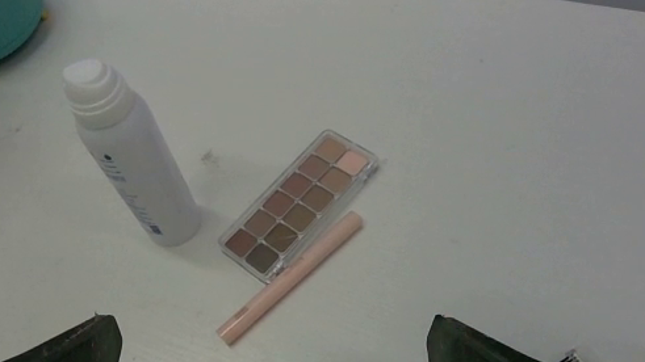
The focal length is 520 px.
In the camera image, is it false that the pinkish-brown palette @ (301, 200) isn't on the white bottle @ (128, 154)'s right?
yes
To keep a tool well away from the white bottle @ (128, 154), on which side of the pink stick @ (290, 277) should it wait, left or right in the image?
right
